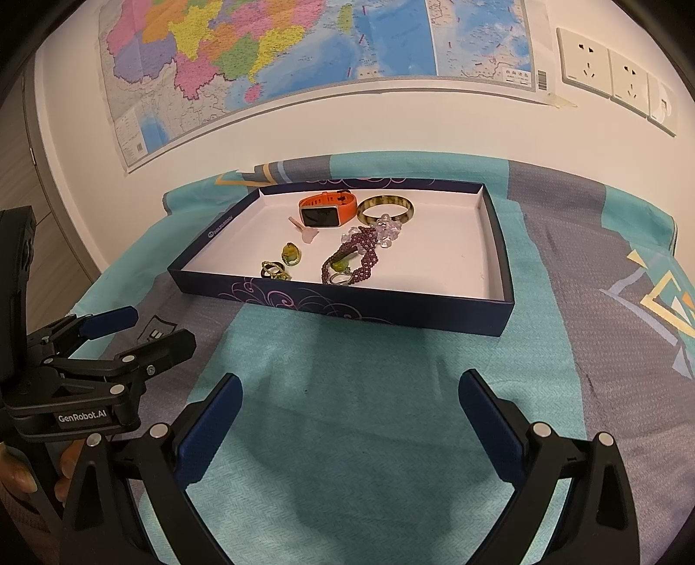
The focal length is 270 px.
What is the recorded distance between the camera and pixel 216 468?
0.390 feet

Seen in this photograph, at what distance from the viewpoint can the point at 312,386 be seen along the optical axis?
15.3 centimetres

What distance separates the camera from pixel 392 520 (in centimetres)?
9.2

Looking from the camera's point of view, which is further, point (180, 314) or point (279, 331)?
point (180, 314)

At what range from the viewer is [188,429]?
6.5 cm

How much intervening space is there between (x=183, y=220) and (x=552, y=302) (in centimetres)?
55.8

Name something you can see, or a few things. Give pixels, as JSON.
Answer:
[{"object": "map", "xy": [282, 48]}]

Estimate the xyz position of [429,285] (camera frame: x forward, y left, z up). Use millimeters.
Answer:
(196, -61, 12)

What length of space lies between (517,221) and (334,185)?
0.722 ft

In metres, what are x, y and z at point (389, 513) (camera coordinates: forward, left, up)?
(0.095, -0.019, -0.099)

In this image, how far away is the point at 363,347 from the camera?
167mm

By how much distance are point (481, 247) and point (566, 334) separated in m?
0.11

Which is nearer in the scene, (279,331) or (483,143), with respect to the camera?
(279,331)

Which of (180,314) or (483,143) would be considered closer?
(180,314)

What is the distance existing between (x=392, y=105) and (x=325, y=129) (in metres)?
0.11

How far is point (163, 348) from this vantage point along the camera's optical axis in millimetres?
115

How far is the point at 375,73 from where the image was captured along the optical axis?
0.847 feet

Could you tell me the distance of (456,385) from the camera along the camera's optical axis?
13.7 centimetres
